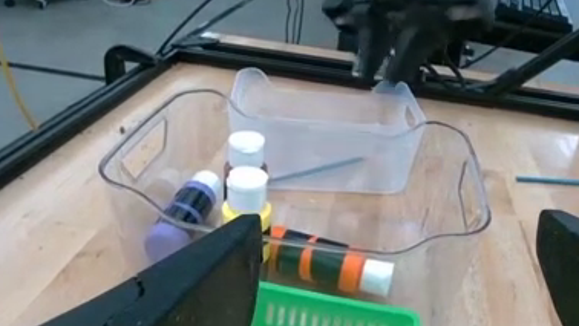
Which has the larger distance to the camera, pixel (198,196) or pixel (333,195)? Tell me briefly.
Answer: Between pixel (198,196) and pixel (333,195), the greater distance from the camera belongs to pixel (333,195).
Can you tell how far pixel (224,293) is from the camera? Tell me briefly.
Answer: The camera is separated from pixel (224,293) by 3.4 inches.
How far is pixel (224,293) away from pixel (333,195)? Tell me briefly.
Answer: Going straight from pixel (224,293) to pixel (333,195) covers 16.8 inches.
